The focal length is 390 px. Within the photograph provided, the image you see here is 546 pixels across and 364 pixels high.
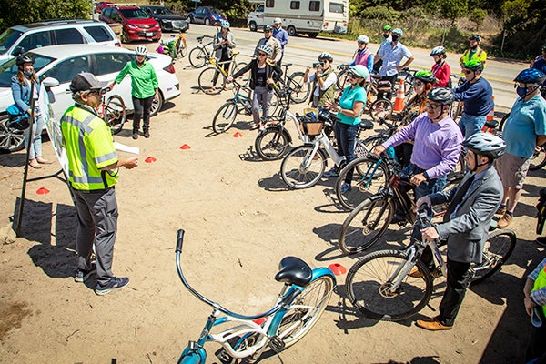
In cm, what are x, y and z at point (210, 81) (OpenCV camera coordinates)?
(-216, -349, 1336)

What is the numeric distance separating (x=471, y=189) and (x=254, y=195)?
379cm

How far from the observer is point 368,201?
4.86 metres

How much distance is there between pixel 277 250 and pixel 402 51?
7.66 m

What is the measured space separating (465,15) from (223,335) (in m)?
38.3

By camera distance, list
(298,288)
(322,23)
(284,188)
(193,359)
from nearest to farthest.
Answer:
(193,359) → (298,288) → (284,188) → (322,23)

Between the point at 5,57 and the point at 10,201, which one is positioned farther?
the point at 5,57

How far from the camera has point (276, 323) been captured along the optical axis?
3420mm

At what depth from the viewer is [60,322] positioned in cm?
405

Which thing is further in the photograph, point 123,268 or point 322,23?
point 322,23

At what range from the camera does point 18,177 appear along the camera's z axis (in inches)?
272

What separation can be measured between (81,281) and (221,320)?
2.43m

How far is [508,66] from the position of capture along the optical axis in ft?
69.1

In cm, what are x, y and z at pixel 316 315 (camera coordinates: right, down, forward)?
(46, 141, 409)

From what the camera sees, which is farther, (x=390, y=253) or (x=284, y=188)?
(x=284, y=188)

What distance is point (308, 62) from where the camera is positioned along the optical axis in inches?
707

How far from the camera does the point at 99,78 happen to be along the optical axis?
8.61 m

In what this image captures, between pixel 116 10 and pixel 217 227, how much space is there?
2096 cm

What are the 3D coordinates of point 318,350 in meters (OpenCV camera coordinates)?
(0.45, 1.69, 3.85)

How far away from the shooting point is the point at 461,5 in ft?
111

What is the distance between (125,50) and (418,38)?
26.4 meters

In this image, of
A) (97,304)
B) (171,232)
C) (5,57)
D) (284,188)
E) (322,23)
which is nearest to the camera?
(97,304)

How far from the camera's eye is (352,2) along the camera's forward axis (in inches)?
1644
